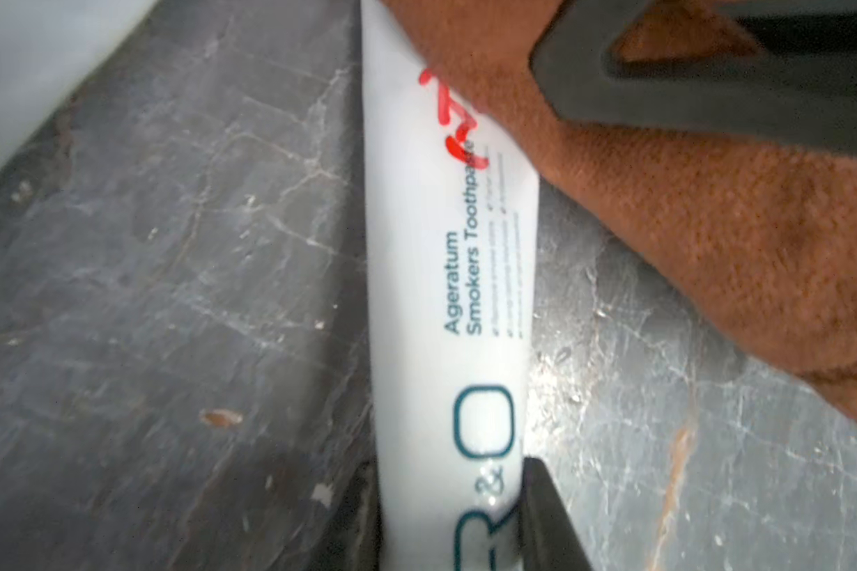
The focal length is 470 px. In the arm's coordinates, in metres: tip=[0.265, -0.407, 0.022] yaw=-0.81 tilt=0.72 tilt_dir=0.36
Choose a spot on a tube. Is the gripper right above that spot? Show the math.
Tube: pixel (447, 276)
Going straight down, the gripper lands at: (447, 500)
Gap right in the image ≈ -0.005 m
Gap up in the image ≈ 0.042 m
Image right, in the arm's axes = (cos(yaw), sin(yaw)) = (cos(-0.81), sin(-0.81)) = (0.689, -0.724)
Image up, in the arm's axes = (-sin(yaw), cos(yaw)) = (0.724, 0.689)
Move = gap right · image right + gap up · image up = -0.005 · (0.689, -0.724) + 0.042 · (0.724, 0.689) = (0.027, 0.033) m
New position = tip + move = (0.265, -0.407) + (0.027, 0.033) = (0.292, -0.374) m
Length of the move = √(0.027² + 0.033²) = 0.043 m
Lined up (within 0.02 m)? 0.043 ≥ 0.02, so no
